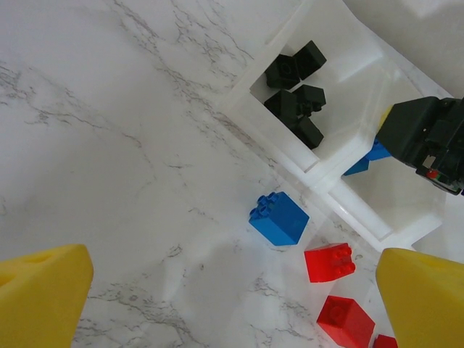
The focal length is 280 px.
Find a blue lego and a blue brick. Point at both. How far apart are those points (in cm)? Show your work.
Blue lego: at (278, 217), depth ≈ 24.9 cm
Blue brick: at (378, 152), depth ≈ 31.3 cm
Difference in the image plane ≈ 13.7 cm
Depth difference = 31.3 - 24.9 = 6.4 cm
Total distance = √(difference in the image plane² + depth difference²) = √(13.7² + 6.4²) = 15.1 cm
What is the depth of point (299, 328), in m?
0.27
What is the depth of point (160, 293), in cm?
21.5
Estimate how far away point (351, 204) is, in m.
0.29
